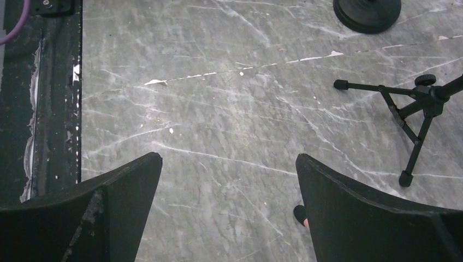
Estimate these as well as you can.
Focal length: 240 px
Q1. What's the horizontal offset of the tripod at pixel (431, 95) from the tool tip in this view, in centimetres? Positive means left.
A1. -24.1

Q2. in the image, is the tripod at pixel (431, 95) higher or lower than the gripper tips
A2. higher

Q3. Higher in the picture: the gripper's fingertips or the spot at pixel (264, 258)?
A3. the gripper's fingertips

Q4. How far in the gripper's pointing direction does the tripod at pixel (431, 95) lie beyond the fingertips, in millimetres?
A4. 132

